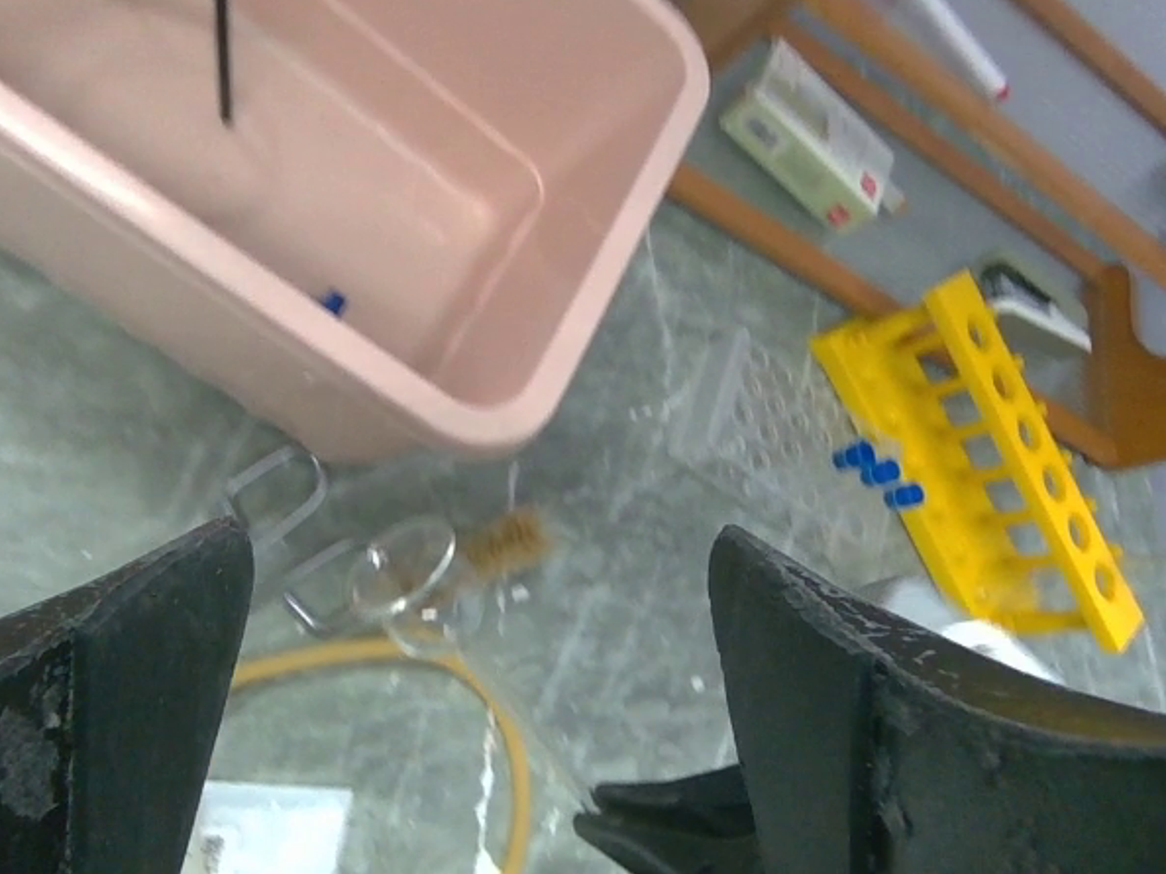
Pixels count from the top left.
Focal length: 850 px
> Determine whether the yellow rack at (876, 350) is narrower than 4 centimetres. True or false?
False.
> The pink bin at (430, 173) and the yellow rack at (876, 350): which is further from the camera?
The yellow rack.
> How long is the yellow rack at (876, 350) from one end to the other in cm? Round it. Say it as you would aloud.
Twenty-two centimetres.
